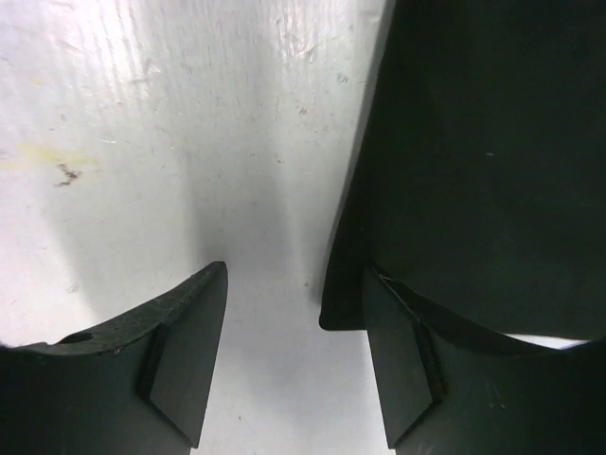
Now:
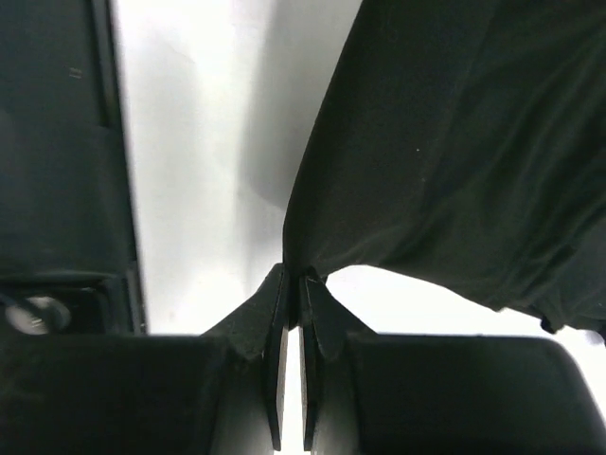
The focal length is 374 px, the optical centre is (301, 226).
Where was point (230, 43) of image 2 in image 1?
out of view
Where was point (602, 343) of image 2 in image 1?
out of view
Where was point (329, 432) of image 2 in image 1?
on the gripper
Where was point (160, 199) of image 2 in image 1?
out of view
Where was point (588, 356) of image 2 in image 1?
out of view
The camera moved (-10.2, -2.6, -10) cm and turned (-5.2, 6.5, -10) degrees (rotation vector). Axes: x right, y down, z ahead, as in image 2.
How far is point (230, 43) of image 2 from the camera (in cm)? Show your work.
Match in image 1: out of view, so can't triangulate
Depth ~ 16.9 cm
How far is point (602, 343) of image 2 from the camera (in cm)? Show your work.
Match in image 1: out of view, so can't triangulate
Depth ~ 33.5 cm
